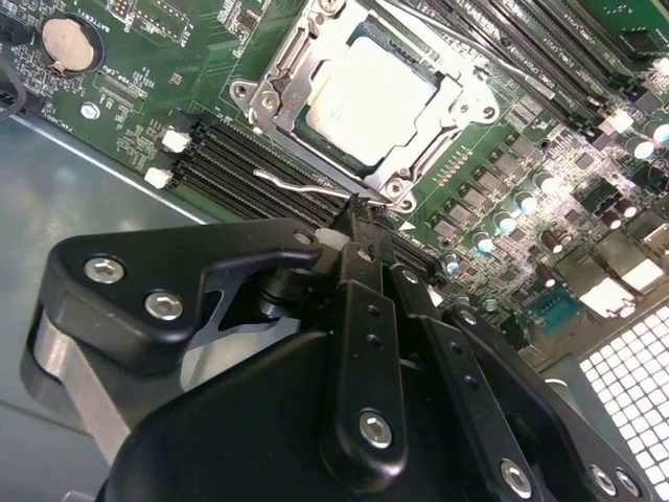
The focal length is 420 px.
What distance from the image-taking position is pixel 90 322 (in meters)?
0.065

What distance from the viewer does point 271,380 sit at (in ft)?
0.232

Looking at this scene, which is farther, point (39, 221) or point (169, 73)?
point (39, 221)

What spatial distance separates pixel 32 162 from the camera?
18.9 cm

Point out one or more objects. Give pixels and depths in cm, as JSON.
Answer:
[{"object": "thin locking lever", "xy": [298, 185], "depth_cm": 20.1}, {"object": "closed cpu cover", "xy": [448, 114], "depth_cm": 18.0}]

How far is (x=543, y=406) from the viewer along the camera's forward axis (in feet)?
0.305

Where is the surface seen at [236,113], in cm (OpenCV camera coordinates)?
(-4.3, -6.1, 18.5)

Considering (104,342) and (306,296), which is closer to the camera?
(104,342)

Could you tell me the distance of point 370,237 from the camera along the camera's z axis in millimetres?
139

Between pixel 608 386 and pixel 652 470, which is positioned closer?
pixel 652 470

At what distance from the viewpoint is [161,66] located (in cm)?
17.5

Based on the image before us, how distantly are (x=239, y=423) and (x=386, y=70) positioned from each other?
148mm

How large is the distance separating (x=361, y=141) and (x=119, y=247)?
12.7cm

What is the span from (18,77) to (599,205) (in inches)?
10.28

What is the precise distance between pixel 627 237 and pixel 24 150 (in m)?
0.290

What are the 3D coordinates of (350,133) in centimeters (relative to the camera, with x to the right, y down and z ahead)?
(0.8, -5.0, 18.1)

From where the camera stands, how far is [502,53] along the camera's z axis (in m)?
0.168

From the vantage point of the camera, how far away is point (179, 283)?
0.249 ft
